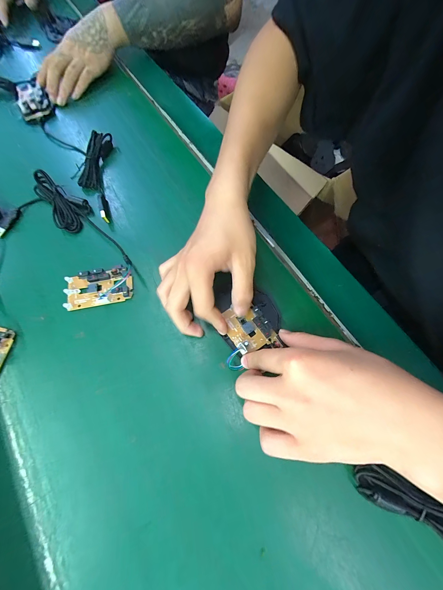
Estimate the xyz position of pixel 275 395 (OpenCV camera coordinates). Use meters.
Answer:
(0.040, 0.075, 0.176)

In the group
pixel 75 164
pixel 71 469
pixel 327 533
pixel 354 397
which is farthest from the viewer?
pixel 75 164

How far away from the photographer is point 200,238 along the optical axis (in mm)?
229

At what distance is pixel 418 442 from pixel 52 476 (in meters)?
0.32

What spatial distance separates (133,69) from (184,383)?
594mm

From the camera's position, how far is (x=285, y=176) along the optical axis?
42.1cm

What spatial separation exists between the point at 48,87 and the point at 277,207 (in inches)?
18.09

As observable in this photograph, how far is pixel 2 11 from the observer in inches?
20.62

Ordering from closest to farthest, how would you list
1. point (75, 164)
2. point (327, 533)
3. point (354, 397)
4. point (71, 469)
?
point (354, 397) < point (327, 533) < point (71, 469) < point (75, 164)

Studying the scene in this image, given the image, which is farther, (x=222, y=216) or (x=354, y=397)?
(x=222, y=216)

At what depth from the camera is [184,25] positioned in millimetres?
433

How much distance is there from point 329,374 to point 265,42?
0.34m

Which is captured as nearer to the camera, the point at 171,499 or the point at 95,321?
the point at 171,499

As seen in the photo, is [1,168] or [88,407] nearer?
[88,407]

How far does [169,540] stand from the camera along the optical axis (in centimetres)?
21.3

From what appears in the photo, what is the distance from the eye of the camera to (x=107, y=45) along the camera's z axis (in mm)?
422

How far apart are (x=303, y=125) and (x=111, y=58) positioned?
0.39 m

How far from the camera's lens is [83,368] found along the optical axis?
27.1 centimetres

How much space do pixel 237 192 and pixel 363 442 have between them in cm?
22.4

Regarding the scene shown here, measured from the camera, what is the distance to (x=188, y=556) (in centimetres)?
20.7

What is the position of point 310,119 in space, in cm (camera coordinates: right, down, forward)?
(11.8, -23.3, 31.1)

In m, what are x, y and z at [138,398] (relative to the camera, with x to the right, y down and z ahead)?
(-0.097, 0.122, 0.277)

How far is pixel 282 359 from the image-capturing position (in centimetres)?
18.1
